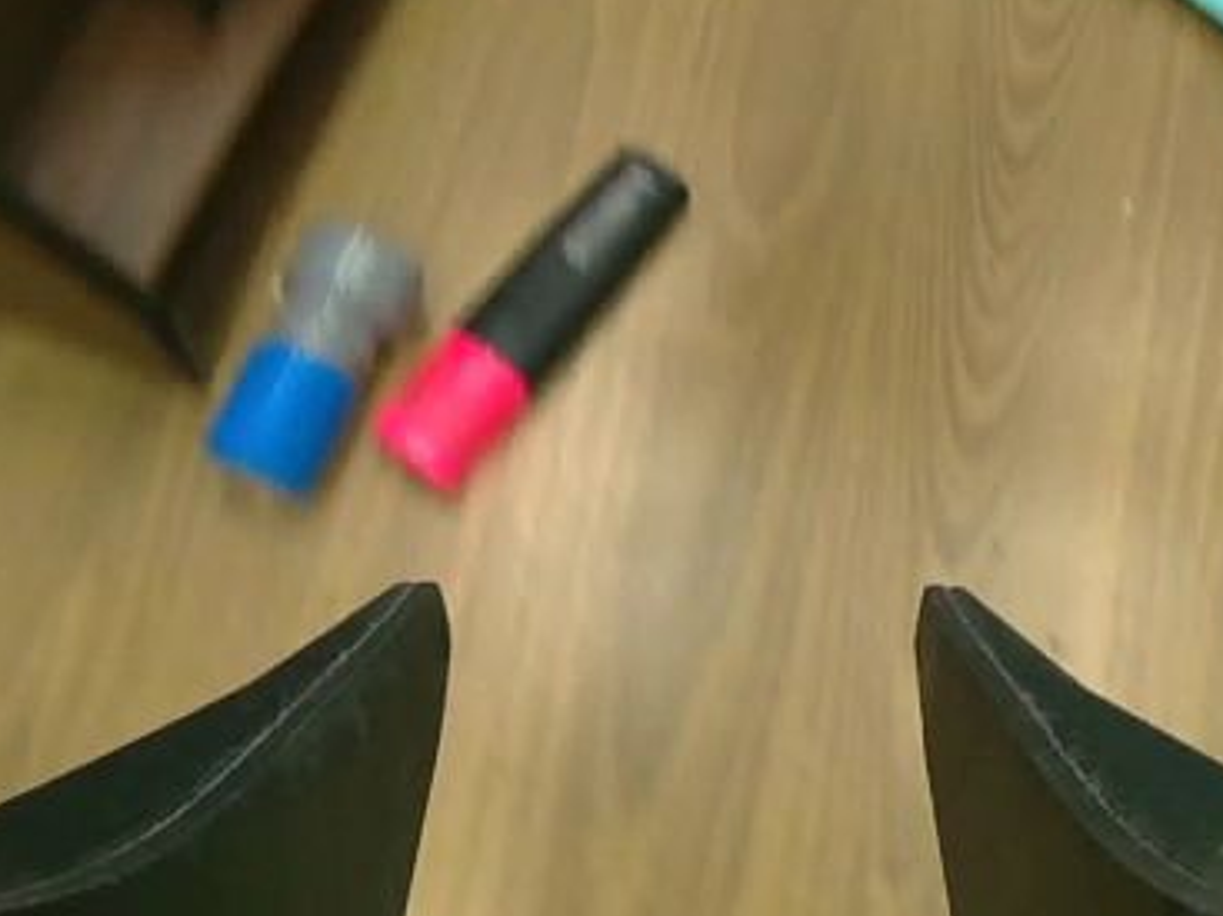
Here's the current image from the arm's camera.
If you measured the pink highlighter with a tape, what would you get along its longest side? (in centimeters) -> Roughly 10.6 cm
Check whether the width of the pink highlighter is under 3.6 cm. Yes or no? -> Yes
